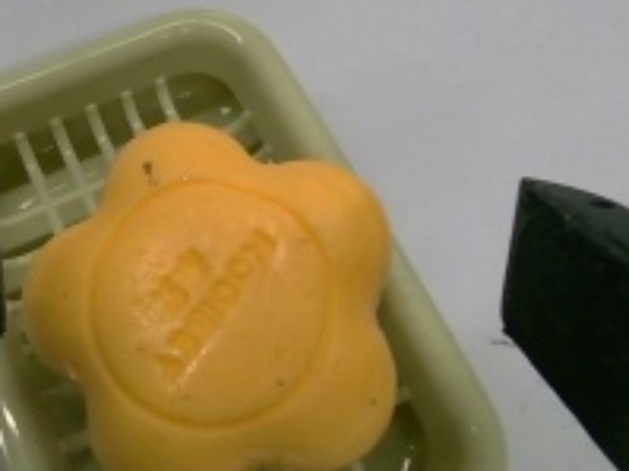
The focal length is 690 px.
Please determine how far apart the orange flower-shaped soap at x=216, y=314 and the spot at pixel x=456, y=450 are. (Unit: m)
Estimated: 0.055 m.

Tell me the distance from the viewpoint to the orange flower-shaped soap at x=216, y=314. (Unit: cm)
It's 10.4 cm away.

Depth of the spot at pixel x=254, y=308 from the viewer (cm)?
It's roughly 10.5 cm from the lens.

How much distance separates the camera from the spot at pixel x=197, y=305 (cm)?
Looks like 10.4 cm.

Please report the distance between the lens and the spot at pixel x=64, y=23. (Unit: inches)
Approximately 7.0 in.

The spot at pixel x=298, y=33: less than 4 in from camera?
no

